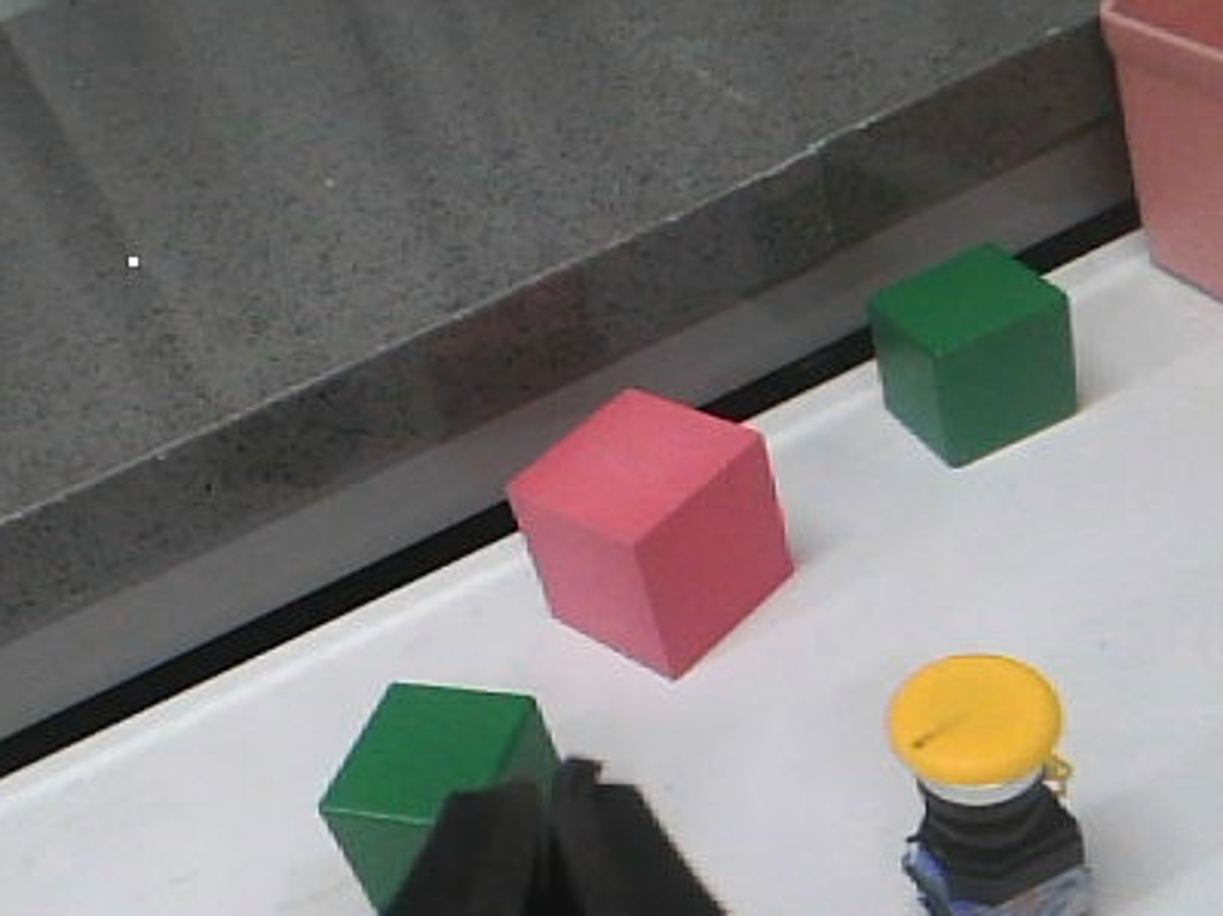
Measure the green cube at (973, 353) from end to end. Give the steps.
Actual size ~ 6.8 cm
Endpoints: (885, 394), (1069, 310)
Size in the image = sqrt((1069 - 885)**2 + (394 - 310)**2) = 202 px
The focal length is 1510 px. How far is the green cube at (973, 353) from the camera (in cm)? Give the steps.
Depth = focal length * actual size / size in the image = 1510 * 6.8 / 202 = 50.8 cm
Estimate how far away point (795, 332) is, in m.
0.550
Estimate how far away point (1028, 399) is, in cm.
51.1
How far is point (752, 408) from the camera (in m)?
0.571
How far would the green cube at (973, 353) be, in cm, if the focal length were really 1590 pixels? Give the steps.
Depth = focal length * actual size / size in the image = 1590 * 6.8 / 202 = 53.5 cm
